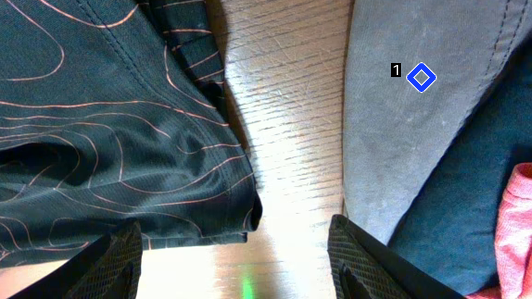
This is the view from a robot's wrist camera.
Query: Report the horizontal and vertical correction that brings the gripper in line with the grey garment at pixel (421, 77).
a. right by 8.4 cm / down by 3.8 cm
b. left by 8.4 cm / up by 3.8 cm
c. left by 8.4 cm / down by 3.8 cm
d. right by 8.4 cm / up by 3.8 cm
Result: d.
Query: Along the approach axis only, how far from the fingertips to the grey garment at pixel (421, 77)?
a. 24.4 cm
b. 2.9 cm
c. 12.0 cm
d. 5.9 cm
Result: d.
